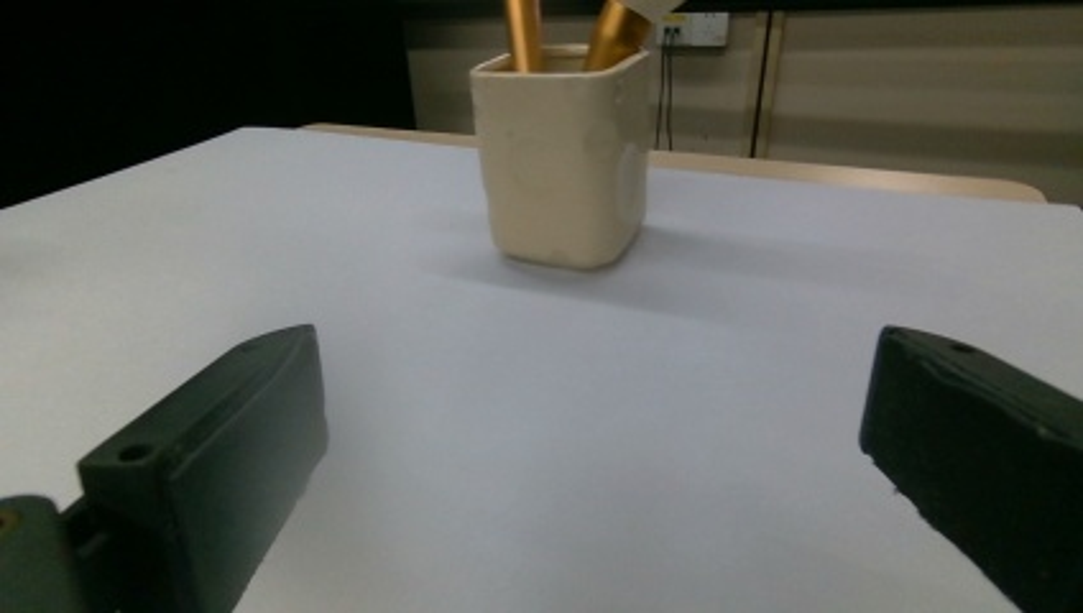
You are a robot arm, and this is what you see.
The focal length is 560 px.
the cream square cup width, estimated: 0.094 m.
